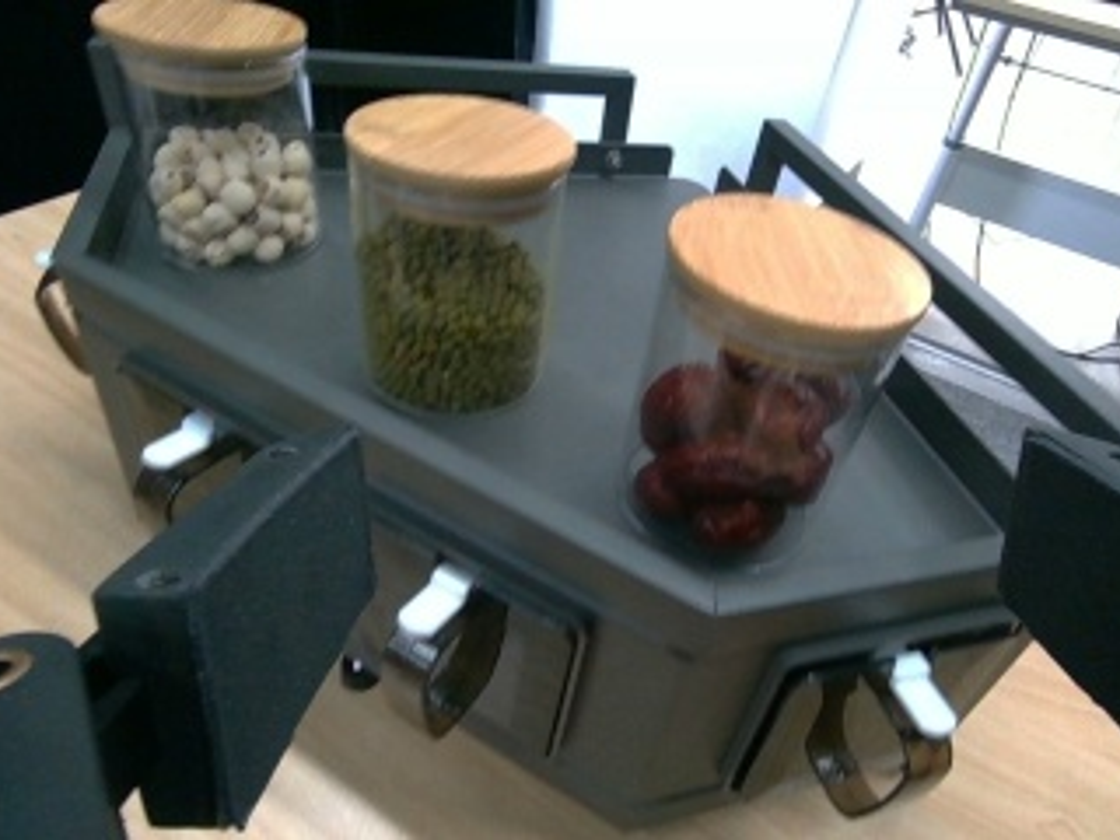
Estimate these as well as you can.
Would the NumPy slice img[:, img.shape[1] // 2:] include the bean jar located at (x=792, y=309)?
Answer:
yes
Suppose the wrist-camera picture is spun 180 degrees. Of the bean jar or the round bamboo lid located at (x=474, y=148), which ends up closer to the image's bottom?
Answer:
the round bamboo lid
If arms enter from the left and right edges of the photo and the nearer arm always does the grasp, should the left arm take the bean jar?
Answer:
no
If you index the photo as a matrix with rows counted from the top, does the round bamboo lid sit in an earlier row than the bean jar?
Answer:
yes
